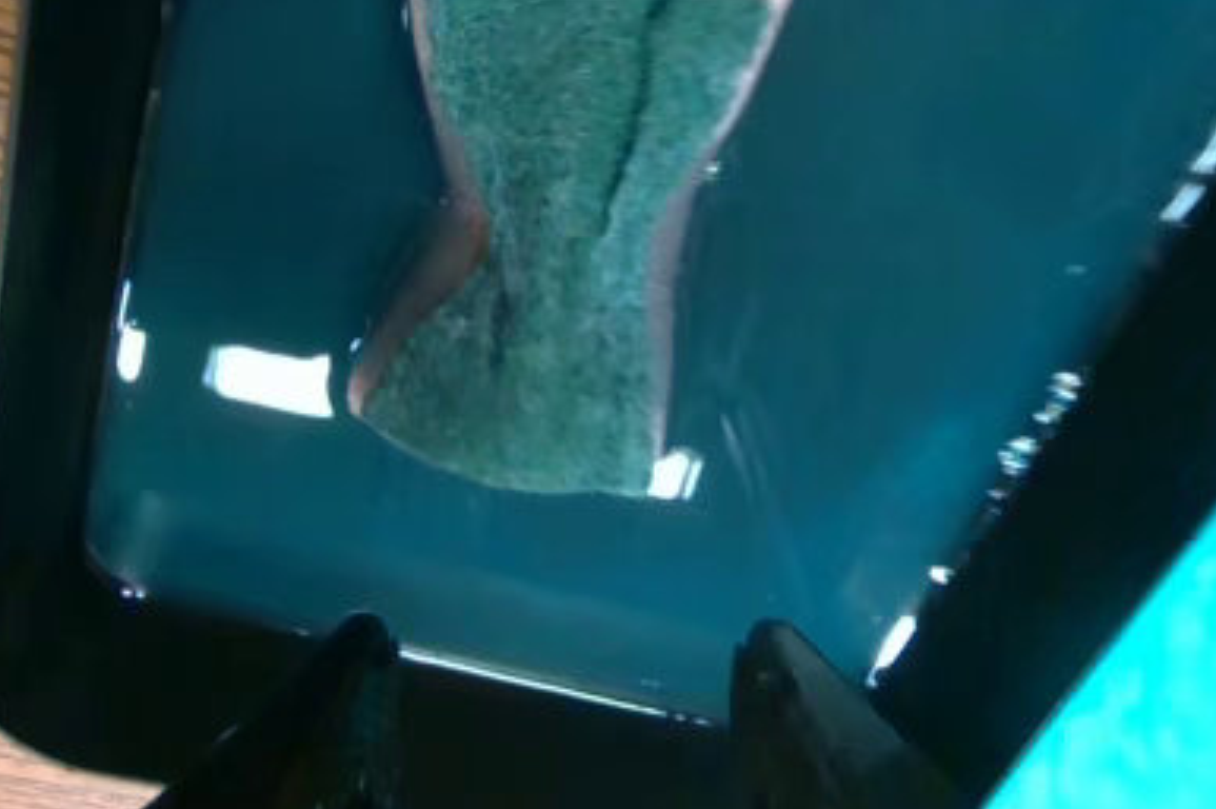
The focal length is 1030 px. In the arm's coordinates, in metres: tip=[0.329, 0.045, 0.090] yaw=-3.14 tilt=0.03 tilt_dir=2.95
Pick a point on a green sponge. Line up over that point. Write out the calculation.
Green sponge: at (582, 206)
Going straight down, the gripper lands at: (555, 308)
Offset right in the image ≈ 0.004 m
Offset up in the image ≈ 0.016 m
Image right, in the arm's axes = (cos(yaw), sin(yaw)) = (cos(-3.14), sin(-3.14)) = (-1.000, -0.002)
Image up, in the arm's axes = (-sin(yaw), cos(yaw)) = (0.002, -1.000)
Move = offset right * image right + offset up * image up = 0.004 * (-1.000, -0.002) + 0.016 * (0.002, -1.000) = (-0.004, -0.016) m
New position = tip + move = (0.329, 0.045) + (-0.004, -0.016) = (0.325, 0.029) m
Length of the move = sqrt((-0.004)^2 + (-0.016)^2) = 0.016 m
Lined up before the move (within 0.02 m)? 0.016 < 0.02, so yes
